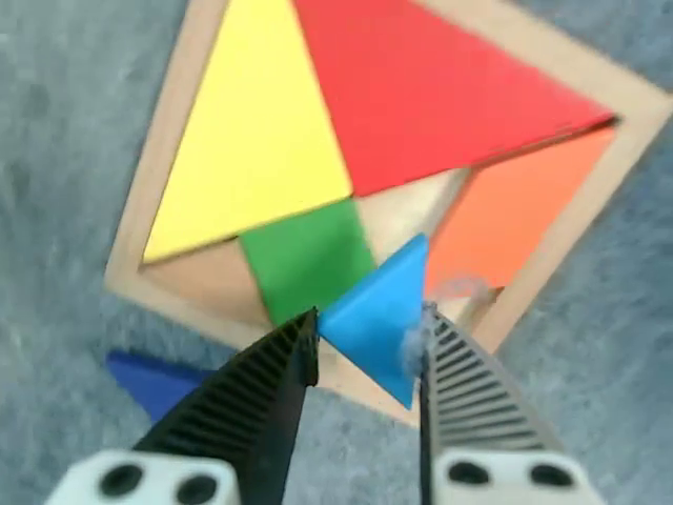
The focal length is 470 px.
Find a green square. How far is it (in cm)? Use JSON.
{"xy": [309, 257], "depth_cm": 14.1}
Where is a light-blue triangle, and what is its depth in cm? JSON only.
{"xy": [368, 321], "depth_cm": 11.4}
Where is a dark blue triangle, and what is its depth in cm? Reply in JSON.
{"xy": [158, 384], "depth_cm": 16.6}
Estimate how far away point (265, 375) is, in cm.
10.2
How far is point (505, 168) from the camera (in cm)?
12.5
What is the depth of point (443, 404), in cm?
8.9
